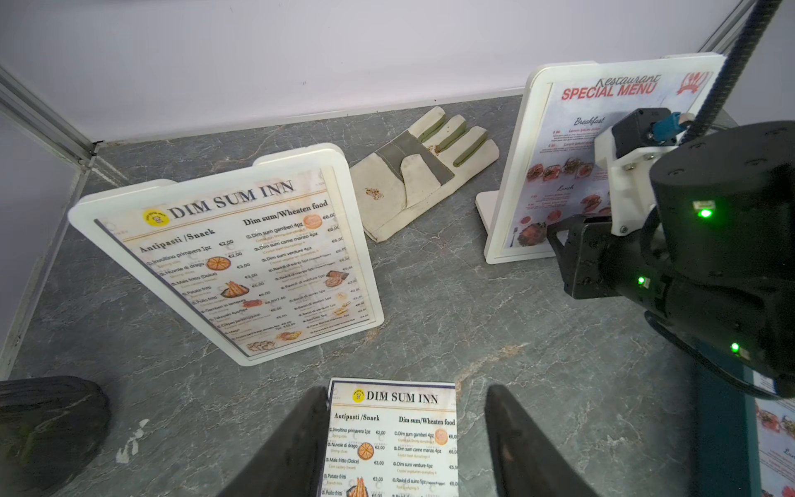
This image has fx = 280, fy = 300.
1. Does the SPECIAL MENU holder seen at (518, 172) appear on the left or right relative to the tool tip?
Right.
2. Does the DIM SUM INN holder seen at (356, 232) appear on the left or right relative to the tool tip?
Left.
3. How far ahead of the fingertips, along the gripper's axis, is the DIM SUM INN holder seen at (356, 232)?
15.0 cm.
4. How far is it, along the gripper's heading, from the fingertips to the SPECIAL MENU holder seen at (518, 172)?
21.6 cm.
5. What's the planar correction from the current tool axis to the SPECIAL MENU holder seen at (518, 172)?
Right 11.7 cm, up 2.3 cm.
